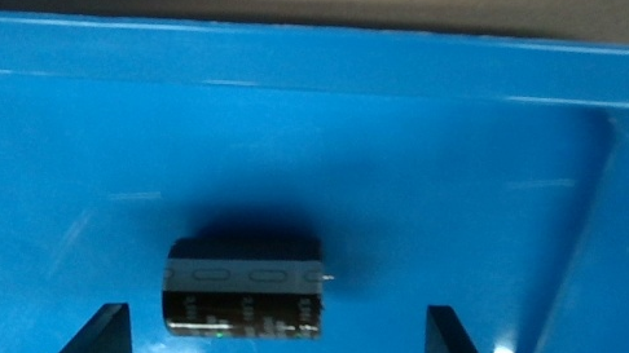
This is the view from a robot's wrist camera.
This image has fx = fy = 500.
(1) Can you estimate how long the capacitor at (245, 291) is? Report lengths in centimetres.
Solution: 4.6 centimetres
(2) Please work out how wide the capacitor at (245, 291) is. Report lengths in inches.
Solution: 1.2 inches
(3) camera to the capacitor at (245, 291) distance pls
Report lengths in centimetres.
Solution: 14.4 centimetres
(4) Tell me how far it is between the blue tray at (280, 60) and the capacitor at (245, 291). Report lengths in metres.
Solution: 0.072 metres
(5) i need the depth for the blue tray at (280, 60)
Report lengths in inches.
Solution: 4.2 inches
